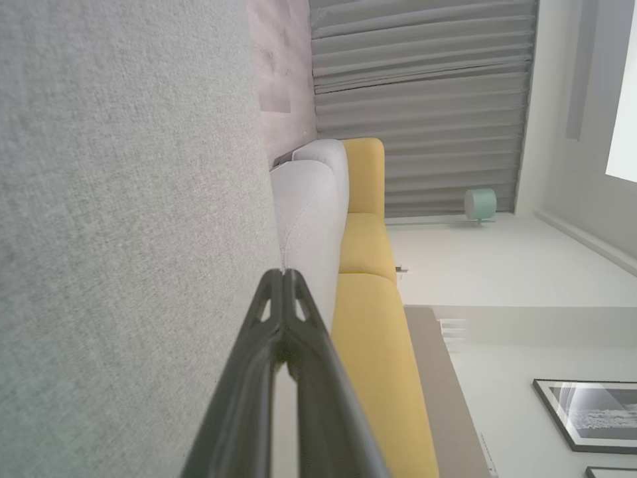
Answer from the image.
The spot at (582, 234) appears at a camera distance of 9.4 feet.
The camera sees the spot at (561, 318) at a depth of 6.5 feet.
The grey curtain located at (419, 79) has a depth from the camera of 10.8 feet.
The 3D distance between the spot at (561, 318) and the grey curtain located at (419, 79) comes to 8.0 feet.
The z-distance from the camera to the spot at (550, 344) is 6.7 feet.
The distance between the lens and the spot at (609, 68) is 8.7 feet.
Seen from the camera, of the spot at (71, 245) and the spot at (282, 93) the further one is the spot at (282, 93).
